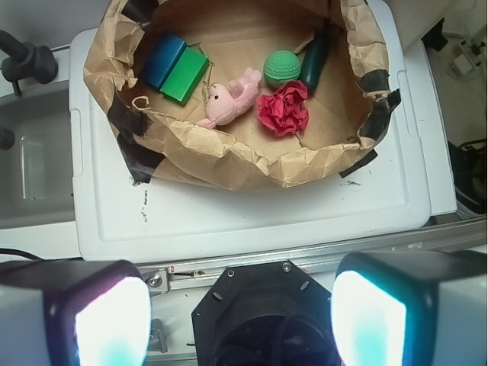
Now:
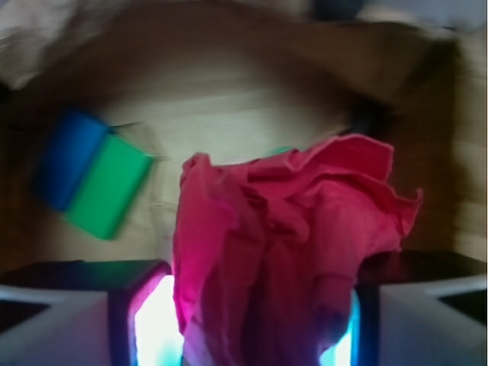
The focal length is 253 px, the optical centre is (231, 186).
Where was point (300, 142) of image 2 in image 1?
[288, 54]
